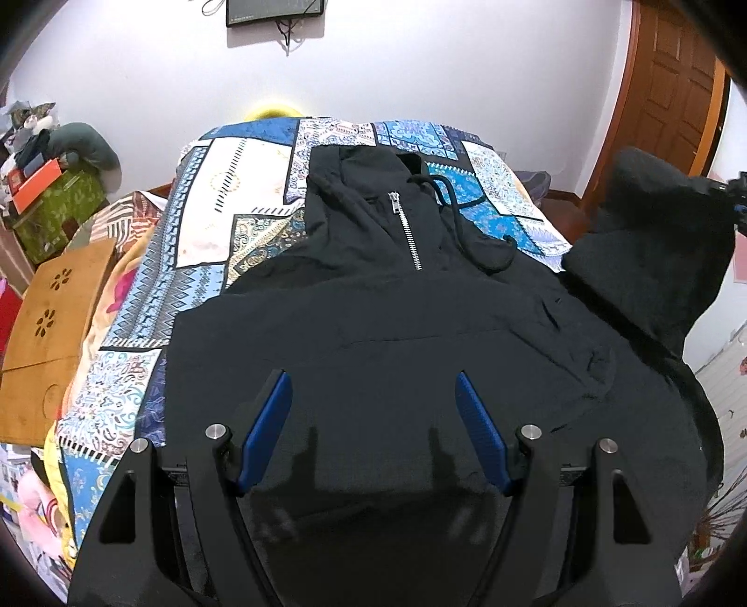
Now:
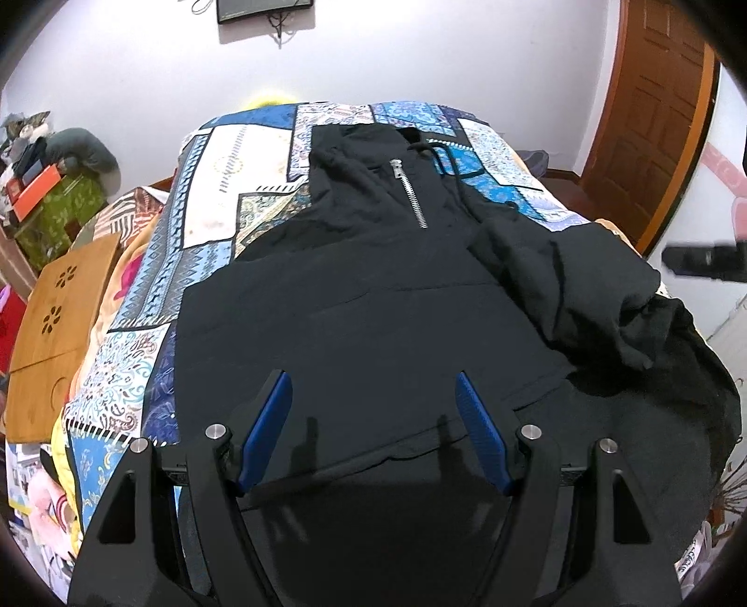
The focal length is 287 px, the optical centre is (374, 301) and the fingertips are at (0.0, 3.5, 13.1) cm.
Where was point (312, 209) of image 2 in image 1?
[304, 244]
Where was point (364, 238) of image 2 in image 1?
[356, 279]
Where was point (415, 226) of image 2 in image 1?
[410, 268]
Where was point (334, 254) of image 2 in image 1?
[325, 295]
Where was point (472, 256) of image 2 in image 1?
[466, 302]
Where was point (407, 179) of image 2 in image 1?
[404, 215]
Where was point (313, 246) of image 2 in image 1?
[303, 285]
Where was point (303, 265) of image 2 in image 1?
[293, 303]
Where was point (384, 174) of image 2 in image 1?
[380, 207]
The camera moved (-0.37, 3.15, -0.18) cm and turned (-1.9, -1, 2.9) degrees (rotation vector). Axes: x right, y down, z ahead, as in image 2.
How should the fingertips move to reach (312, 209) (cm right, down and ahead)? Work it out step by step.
Same point in image 1: (304, 244)
Lens distortion: too large to triangulate
Estimated depth ≈ 28.7 cm
Right of the camera ≈ -6.5 cm
Down from the camera ≈ -9.7 cm
Offset = (right, down, depth) - fingertips = (-6.5, -9.7, 28.7) - (0.0, 3.5, 13.1) = (-6.5, -13.2, 15.6) cm
Between the fingers? no
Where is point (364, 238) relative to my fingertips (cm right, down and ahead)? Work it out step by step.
Same point in image 1: (356, 279)
Lens distortion: small
Without the rotation = (356, 279) rotated by (1.9, 1, -2.9) degrees = (360, 270)
Shift in y = 270 - 238 = 32 px
Pixels from centre = 270 - 301 = -31 px
Depth = (focal length * move down - pixels from centre * move ahead) / shift = (287 * 3.15 - (-31) * (-0.18)) / 32 = (904.05 - 5.58) / 32 = 898.47 / 32 = 28.1 cm
Right of the camera = (x - centre x) * depth / focal length = (364 - 374) * 28.1 / 287 = -1.0 cm
Down from the camera = (y - centre y) * depth / focal length = (238 - 301) * 28.1 / 287 = -6.2 cm
Offset = (right, down, depth) - fingertips = (-1.0, -6.2, 28.1) - (0.0, 3.5, 13.1) = (-1.0, -9.7, 15.0) cm
Between the fingers? no
